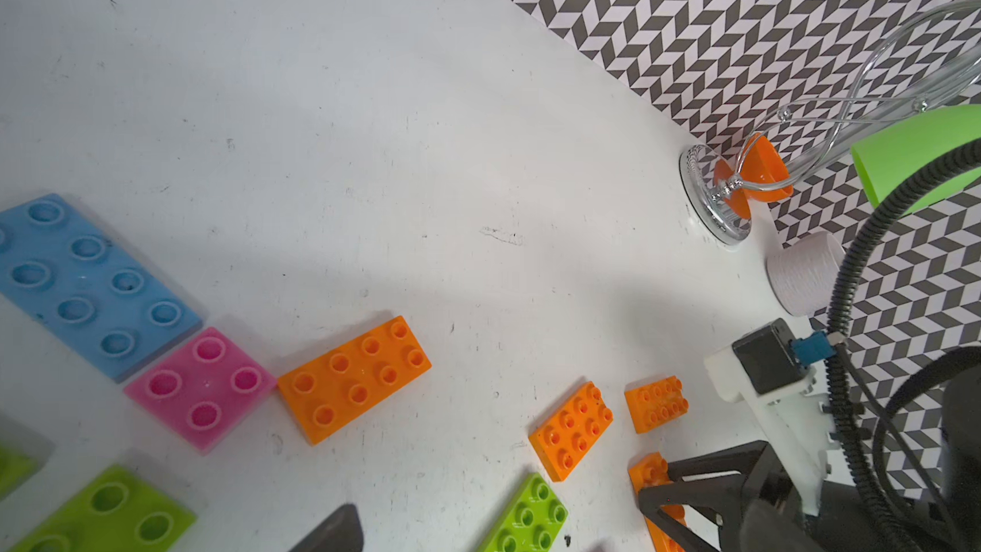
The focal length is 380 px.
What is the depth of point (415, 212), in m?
0.253
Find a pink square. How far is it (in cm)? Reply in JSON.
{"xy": [202, 386], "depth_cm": 14.6}
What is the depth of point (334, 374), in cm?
18.1
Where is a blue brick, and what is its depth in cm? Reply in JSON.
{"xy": [74, 282], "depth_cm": 14.2}
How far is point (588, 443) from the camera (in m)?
0.253
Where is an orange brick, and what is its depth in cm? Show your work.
Position in the image: (356, 379)
Edge pixels: (336, 348), (372, 407)
Size in pixels = √((372 - 336)² + (407 - 348)²) = 69 px
Physical size ≈ 3.2 cm
Depth = focal length × physical size / size in pixels = 380 × 3.2 / 69 = 17.6 cm
